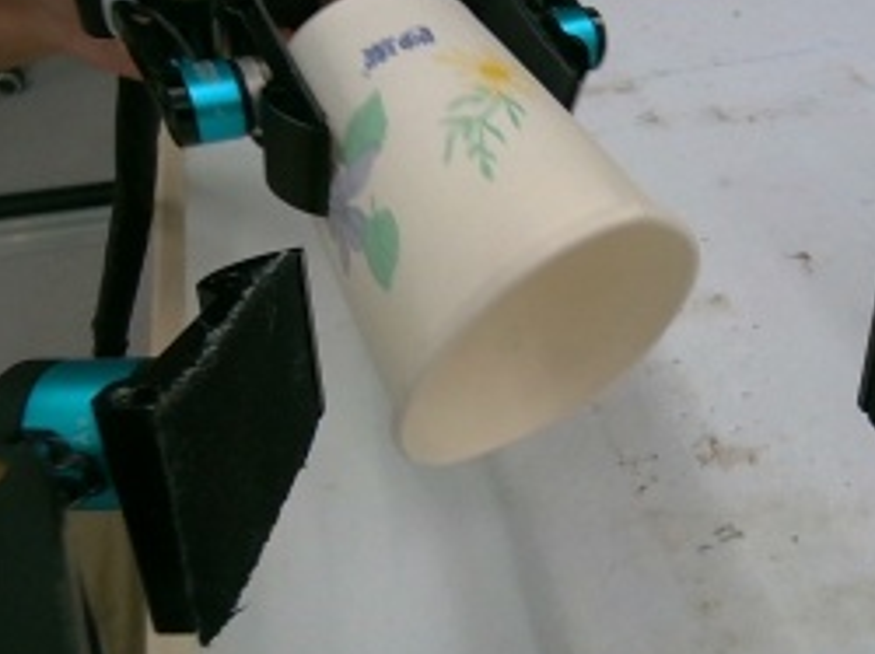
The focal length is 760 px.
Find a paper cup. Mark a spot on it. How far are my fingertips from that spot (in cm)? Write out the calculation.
Where the fingertips would meet: at (591, 379), depth ~ 11.2 cm
Paper cup: at (519, 267), depth ~ 11.8 cm
Forward = object depth - fingertip depth = 11.8 - 11.2 = 0.6 cm
Right of the fingertips ~ -1.1 cm
Down from the fingertips ~ -1.7 cm
Distance = sqrt(forward**2 + right**2 + down**2) = sqrt(0.6**2 + (-1.1)**2 + (-1.7)**2) = 2.1 cm
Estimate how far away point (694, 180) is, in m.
0.374
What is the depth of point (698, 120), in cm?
41.2
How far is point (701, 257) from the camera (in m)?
0.333
